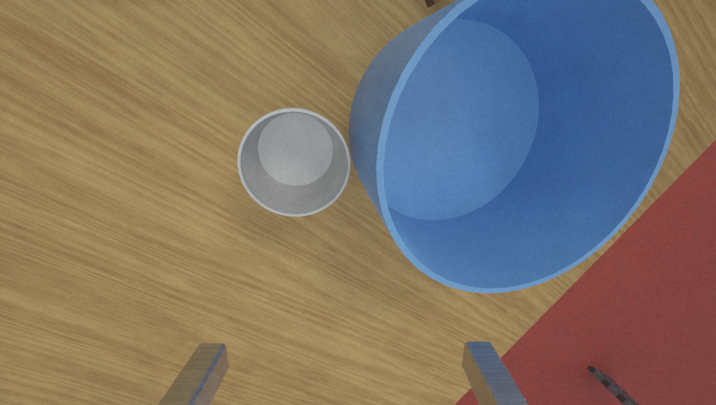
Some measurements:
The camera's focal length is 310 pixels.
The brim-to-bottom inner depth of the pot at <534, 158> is 10cm.
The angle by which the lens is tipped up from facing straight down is 24 degrees.
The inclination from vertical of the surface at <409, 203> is 90 degrees.
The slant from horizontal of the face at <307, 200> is 85 degrees.
